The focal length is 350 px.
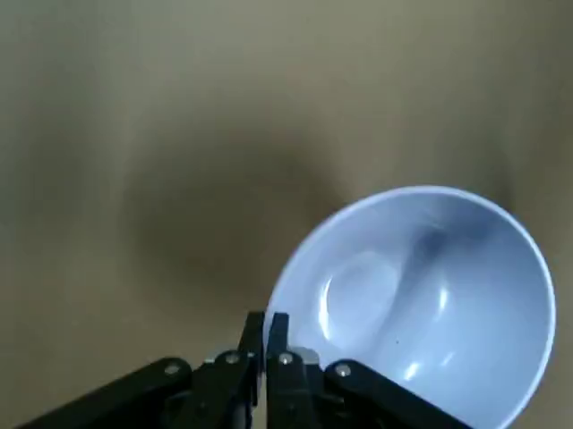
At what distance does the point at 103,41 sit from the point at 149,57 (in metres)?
0.027

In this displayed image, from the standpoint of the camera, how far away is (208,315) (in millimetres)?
242

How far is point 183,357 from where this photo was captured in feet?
0.790

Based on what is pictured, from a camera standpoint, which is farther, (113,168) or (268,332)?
(113,168)

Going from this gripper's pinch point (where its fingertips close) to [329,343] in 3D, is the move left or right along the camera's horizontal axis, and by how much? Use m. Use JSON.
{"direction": "right", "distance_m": 0.029}

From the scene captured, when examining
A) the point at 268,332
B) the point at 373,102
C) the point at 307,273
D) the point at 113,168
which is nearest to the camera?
the point at 268,332

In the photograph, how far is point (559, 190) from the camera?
0.278 m

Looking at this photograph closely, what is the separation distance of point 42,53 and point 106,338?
0.583ft

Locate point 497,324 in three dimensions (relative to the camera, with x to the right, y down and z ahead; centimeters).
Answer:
(10.0, 5.0, 16.4)

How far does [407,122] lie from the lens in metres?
0.250

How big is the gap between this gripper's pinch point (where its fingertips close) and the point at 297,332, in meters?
0.015

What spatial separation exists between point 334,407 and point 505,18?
0.948 ft

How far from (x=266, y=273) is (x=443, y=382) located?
0.127 m

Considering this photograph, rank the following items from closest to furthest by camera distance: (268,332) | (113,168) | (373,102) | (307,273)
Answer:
(268,332), (307,273), (113,168), (373,102)

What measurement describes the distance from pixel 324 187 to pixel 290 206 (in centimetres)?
2.8

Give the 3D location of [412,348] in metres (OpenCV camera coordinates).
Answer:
(0.064, 0.067, 0.178)

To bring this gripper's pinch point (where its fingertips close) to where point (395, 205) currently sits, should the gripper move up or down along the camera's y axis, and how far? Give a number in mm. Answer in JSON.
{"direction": "up", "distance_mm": 57}

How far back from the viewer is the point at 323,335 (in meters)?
0.175

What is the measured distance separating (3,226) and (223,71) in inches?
6.41

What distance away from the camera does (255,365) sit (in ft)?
0.383

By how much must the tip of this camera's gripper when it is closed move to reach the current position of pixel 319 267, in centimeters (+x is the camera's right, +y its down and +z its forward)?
(2.3, -2.8, 0.7)

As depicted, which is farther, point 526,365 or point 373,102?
point 373,102

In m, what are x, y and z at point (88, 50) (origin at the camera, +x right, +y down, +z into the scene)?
(-0.117, -0.099, 0.201)

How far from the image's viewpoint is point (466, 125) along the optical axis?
26.1 cm

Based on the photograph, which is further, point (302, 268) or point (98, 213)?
point (98, 213)

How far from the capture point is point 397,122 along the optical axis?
0.248m

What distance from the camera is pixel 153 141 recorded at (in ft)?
0.712
